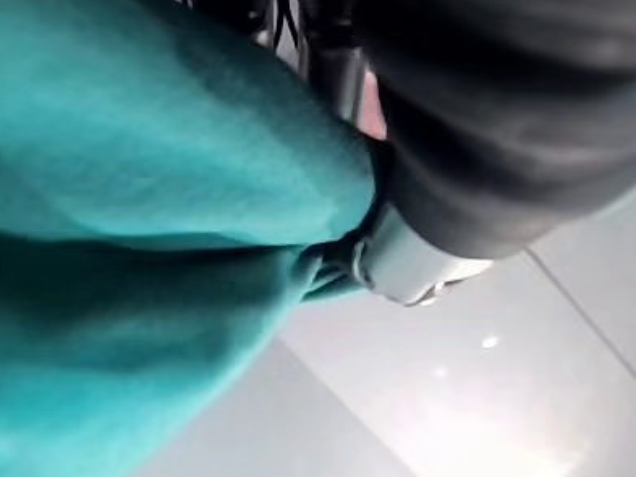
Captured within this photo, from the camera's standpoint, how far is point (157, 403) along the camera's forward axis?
7.2cm

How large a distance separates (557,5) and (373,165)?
0.142 feet

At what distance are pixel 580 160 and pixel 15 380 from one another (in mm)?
76

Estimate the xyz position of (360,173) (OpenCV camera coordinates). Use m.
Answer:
(0.007, -0.010, 0.080)

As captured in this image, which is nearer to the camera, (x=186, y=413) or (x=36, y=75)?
(x=36, y=75)

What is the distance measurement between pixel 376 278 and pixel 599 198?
0.142ft

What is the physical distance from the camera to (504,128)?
54 millimetres

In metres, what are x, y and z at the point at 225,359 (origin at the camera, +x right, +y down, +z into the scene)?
(-0.015, 0.020, 0.077)

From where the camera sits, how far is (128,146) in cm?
5.9

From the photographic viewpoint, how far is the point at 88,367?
0.067 m

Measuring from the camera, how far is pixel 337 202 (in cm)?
7.8

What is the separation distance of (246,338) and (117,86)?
0.043 m

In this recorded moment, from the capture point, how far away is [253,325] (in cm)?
8.0

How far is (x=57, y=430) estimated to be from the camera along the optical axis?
66 millimetres

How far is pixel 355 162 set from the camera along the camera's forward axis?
0.080m

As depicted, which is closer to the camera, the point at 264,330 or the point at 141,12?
the point at 141,12

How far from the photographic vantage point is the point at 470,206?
0.224 ft

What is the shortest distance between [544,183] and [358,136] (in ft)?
0.103

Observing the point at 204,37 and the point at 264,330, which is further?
the point at 264,330

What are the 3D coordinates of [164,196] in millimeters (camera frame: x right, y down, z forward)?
(-20, -5, 64)

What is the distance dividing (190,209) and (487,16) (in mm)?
42
